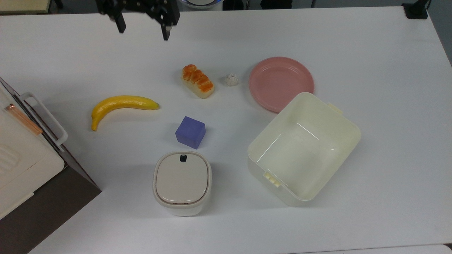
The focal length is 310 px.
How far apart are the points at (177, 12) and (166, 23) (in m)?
0.029
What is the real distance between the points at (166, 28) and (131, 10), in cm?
7.0
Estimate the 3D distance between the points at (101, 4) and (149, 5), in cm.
9.4
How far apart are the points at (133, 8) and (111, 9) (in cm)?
5.6
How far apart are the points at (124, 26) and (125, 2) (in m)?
0.093
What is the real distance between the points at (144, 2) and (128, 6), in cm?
3.8
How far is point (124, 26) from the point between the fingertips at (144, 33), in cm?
4.4
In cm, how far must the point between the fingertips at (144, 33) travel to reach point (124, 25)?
4.4
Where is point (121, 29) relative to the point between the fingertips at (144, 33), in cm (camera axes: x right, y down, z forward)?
-4.5, -0.5, -0.8
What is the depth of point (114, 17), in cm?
60.0
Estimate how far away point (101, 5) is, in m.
0.581
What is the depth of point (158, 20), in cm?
58.3
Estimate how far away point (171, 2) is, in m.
0.550
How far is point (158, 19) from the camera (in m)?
0.581
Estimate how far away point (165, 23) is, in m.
0.588
